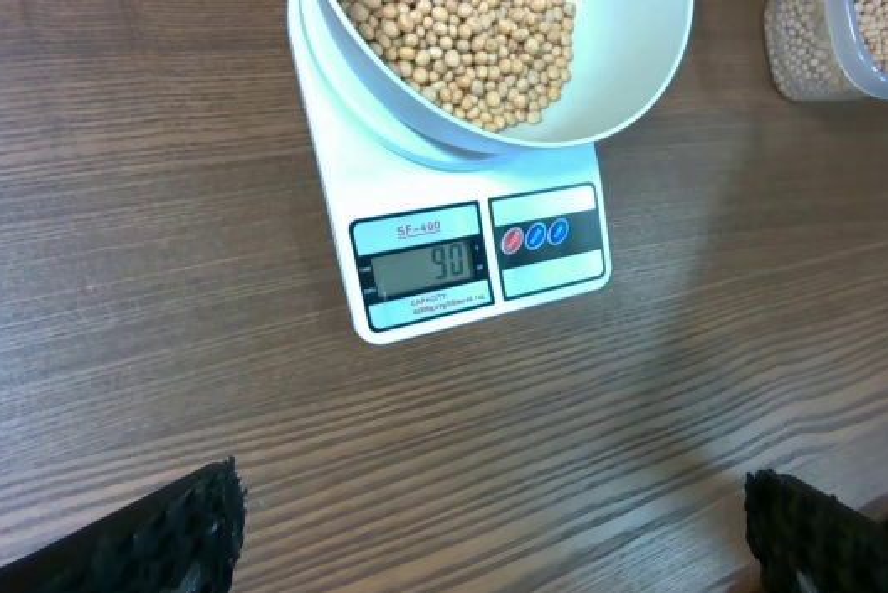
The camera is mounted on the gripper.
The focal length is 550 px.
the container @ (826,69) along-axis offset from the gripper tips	31.7 cm
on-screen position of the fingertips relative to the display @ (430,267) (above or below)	below
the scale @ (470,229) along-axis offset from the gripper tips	20.0 cm
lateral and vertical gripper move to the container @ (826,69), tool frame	20.9 cm to the right / 5.4 cm up
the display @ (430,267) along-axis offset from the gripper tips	18.4 cm
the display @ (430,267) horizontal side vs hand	left
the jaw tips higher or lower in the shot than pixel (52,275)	lower
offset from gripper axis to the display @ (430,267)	3.9 cm to the left / 3.3 cm down
